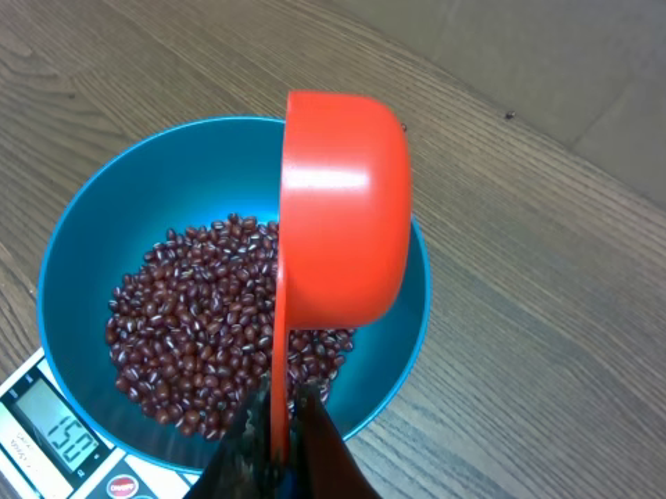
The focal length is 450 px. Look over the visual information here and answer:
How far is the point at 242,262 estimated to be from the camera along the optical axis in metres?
0.249

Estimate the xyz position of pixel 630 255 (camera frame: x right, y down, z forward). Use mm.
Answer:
(218, 5, 351)

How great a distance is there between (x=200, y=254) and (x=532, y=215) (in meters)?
0.251

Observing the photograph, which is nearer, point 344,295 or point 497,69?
point 344,295

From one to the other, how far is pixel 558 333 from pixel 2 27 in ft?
1.732

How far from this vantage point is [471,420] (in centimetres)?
27.7

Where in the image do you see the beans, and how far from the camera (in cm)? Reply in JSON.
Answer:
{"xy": [186, 333], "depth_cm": 21.5}

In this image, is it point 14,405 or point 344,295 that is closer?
point 344,295

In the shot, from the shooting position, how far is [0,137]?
0.327 meters

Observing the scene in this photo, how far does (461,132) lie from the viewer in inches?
15.33

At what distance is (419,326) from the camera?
0.189m

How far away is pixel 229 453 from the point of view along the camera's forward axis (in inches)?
2.51

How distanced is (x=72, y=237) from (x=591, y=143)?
1.261 ft

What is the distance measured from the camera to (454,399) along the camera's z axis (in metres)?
0.282

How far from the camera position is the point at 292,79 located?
1.298ft

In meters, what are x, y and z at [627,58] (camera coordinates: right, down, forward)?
(0.201, -0.131, 0.325)

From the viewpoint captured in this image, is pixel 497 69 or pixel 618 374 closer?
pixel 618 374

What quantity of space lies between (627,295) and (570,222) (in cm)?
6.4
